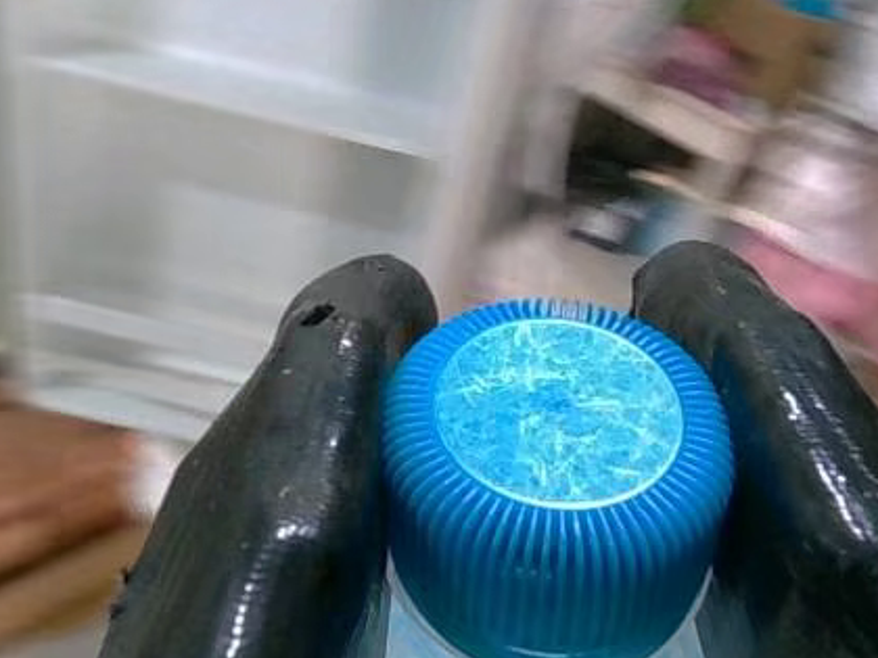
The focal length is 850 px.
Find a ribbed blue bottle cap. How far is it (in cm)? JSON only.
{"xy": [557, 448], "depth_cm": 6.7}
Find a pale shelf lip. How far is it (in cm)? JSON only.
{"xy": [208, 82], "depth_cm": 67.1}
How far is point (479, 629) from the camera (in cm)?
6.7
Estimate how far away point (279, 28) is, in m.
0.688
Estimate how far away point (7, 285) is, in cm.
75.1
